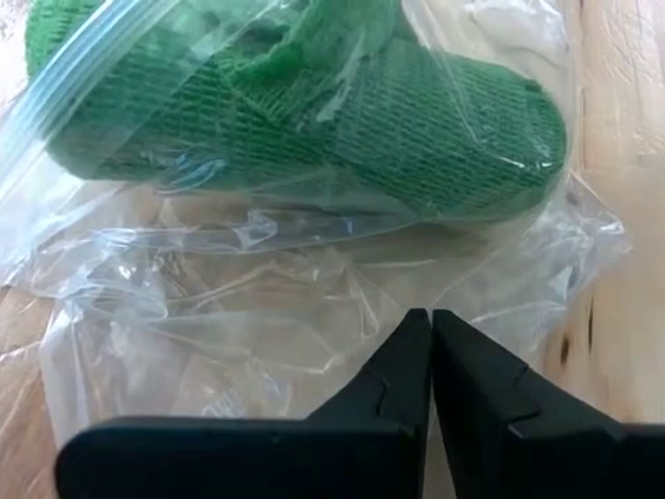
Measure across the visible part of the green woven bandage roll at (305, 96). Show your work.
Physical size ≈ 10.5 cm
Edge pixels: (108, 73), (564, 128)
Size in pixels = sqrt((564 - 108)^2 + (128 - 73)^2) = 459 px
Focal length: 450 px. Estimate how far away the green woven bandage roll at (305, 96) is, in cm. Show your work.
Distance = focal length * physical size / size in pixels = 450 * 10.5 / 459 = 10.3 cm
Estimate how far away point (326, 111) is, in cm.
9.5
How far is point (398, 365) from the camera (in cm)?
7.5
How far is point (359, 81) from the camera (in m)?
0.096
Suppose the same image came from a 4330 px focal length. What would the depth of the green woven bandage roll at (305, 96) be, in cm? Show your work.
Distance = focal length * physical size / size in pixels = 4330 * 10.5 / 459 = 99.1 cm
